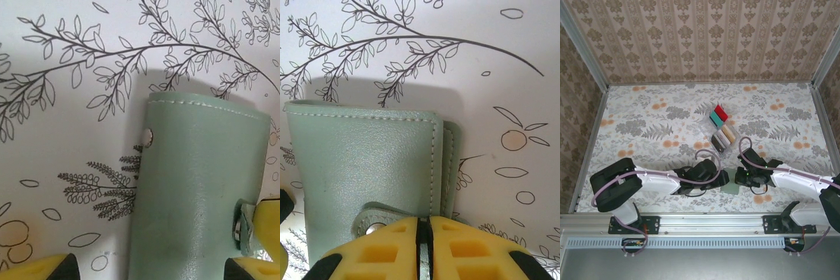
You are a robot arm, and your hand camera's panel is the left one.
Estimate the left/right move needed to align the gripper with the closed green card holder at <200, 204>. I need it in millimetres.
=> 14 mm right.
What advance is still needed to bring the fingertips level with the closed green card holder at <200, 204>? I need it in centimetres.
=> Looks like 2 cm.
